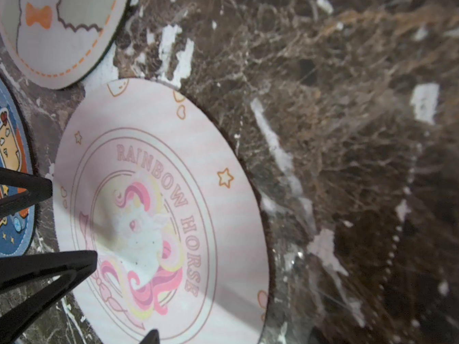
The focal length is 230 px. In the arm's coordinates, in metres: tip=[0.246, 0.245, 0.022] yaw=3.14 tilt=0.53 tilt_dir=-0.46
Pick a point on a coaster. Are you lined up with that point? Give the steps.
Coaster: pixel (218, 231)
Where the gripper would land: (257, 296)
Offset right in the picture ≈ -0.022 m
Offset up in the picture ≈ 0.026 m
Picture right, in the arm's axes = (cos(yaw), sin(yaw)) = (cos(3.14), sin(3.14)) = (-1.000, 0.002)
Picture up, in the arm's axes = (-sin(yaw), cos(yaw)) = (-0.002, -1.000)
Move = offset right × picture right + offset up × picture up = -0.022 × (-1.000, 0.002) + 0.026 × (-0.002, -1.000) = (0.022, -0.026) m
Goal = tip + move = (0.246, 0.245) + (0.022, -0.026) = (0.268, 0.219) m
Length of the move = √(0.022² + (-0.026)²) = 0.034 m
Lined up (within 0.02 m)? 0.034 ≥ 0.02, so no
